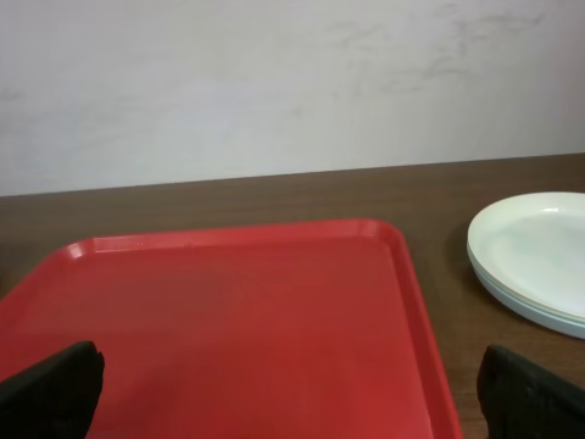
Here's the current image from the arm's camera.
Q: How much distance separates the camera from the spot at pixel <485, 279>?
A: 339mm.
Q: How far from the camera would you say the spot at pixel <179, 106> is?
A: 597mm.
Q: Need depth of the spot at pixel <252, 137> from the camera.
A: 610mm.
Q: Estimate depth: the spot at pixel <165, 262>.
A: 451mm.
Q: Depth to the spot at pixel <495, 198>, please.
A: 493mm.
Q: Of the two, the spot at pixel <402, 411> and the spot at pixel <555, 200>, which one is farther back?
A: The spot at pixel <555, 200>.
